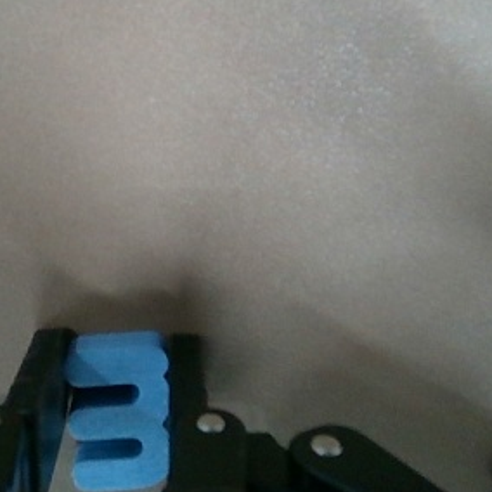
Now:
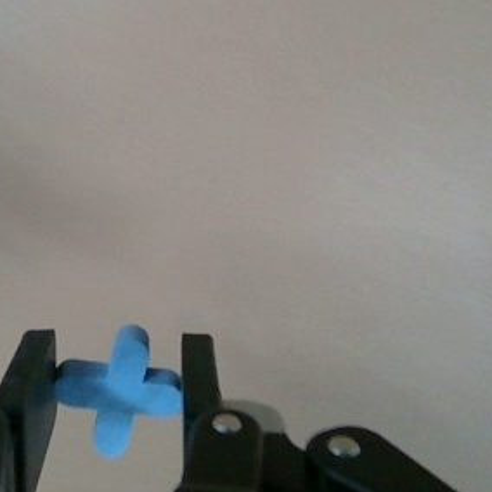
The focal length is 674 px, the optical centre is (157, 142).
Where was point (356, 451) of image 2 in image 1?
on the gripper
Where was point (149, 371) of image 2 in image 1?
moved
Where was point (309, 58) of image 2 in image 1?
out of view
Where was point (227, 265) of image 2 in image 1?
out of view
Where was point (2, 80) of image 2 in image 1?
out of view
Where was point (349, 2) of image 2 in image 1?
out of view
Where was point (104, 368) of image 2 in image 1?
moved
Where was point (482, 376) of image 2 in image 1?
out of view
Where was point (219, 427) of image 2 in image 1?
on the gripper
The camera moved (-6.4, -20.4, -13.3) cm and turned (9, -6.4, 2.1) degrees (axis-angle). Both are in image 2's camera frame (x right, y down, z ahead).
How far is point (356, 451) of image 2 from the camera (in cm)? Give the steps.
Match in image 1: it moves with the camera, so can't triangulate
Depth ≈ 10.7 cm
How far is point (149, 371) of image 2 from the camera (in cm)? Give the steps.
Match in image 1: it moved, so can't triangulate
Depth ≈ 15.4 cm
